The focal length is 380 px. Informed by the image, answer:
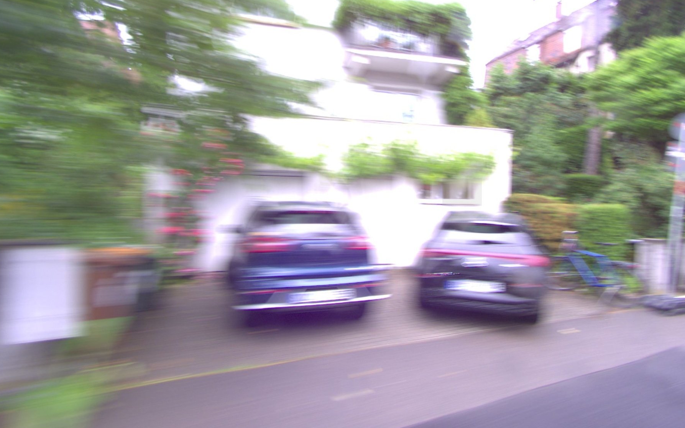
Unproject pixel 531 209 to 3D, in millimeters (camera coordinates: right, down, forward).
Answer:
(4211, -104, 8322)

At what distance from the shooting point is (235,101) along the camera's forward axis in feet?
9.40

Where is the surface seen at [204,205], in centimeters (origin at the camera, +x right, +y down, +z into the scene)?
(-308, -18, 850)

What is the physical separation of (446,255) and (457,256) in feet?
0.44

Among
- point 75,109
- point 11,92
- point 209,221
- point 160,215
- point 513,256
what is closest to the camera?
point 11,92

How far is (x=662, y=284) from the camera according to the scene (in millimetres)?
7529

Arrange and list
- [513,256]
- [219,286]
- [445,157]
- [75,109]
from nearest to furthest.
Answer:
[75,109] → [513,256] → [219,286] → [445,157]

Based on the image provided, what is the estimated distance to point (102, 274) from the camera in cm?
361

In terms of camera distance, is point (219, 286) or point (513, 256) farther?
point (219, 286)

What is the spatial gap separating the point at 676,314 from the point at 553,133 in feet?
28.8

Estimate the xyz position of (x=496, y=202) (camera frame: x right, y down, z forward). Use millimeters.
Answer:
(4024, -297, 9760)

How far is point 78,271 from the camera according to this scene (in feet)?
11.7

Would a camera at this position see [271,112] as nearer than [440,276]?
Yes

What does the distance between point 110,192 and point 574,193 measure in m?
12.1

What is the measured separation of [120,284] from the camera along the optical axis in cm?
404

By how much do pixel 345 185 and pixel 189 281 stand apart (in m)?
3.92

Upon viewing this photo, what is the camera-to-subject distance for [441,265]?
15.6 feet

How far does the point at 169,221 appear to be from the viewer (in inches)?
319

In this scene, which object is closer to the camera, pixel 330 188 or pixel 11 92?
pixel 11 92

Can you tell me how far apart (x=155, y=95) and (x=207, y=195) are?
6.08 meters

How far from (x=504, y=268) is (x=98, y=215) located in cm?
626

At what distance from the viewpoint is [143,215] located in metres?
8.20

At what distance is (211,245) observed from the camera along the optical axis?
28.1ft
